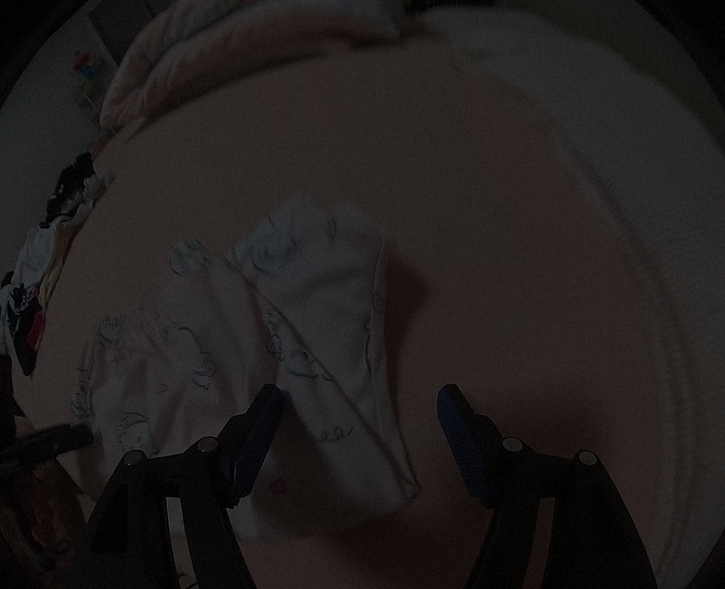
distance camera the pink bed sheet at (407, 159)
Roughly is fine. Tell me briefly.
The camera is separated from the pink bed sheet at (407, 159) by 10 inches.
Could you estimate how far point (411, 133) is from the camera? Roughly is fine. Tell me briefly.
Point (411, 133) sits 11 inches from the camera.
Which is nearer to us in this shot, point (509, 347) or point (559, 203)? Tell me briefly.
Of the two, point (509, 347) and point (559, 203), the one nearest the camera is point (509, 347).
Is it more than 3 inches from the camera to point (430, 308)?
yes
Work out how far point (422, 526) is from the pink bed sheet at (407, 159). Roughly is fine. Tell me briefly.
From point (422, 526) to the pink bed sheet at (407, 159) it is 12 inches.
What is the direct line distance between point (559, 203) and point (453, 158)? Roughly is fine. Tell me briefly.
The distance from point (559, 203) to point (453, 158) is 4 inches.
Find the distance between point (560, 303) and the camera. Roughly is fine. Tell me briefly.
The estimated depth of point (560, 303) from the camera is 6 inches.
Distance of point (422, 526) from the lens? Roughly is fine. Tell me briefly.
Along the camera's viewing axis, point (422, 526) is 5 inches out.
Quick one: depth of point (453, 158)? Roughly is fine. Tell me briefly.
The z-distance from the camera to point (453, 158) is 9 inches.
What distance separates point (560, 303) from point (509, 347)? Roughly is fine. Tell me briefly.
The estimated distance from point (509, 347) to point (560, 303) is 2 inches.
